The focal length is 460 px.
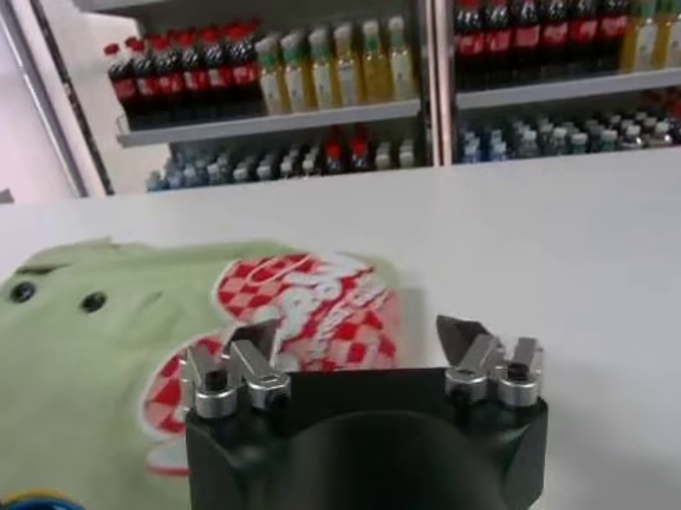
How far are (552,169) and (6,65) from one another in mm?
2300

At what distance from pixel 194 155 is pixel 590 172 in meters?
1.451

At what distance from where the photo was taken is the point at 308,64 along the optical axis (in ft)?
4.193

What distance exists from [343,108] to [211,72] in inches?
14.75

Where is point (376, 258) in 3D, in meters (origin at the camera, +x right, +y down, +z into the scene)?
(0.028, 0.003, 0.348)

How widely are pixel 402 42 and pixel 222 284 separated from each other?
107.8cm

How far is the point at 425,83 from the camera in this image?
1.163 metres

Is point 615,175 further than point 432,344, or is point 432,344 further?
point 615,175

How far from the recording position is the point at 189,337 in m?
0.285

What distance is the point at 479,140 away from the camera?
1339mm

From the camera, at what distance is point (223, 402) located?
0.165m

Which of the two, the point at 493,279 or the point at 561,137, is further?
the point at 561,137

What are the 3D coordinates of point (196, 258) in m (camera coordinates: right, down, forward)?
(-0.109, 0.003, 0.357)

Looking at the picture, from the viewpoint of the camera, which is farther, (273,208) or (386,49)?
(386,49)

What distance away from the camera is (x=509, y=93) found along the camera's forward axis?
3.876 ft

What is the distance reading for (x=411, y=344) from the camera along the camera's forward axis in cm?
25.8

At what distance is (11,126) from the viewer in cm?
202.6

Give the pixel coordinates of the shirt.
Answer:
(126, 374)
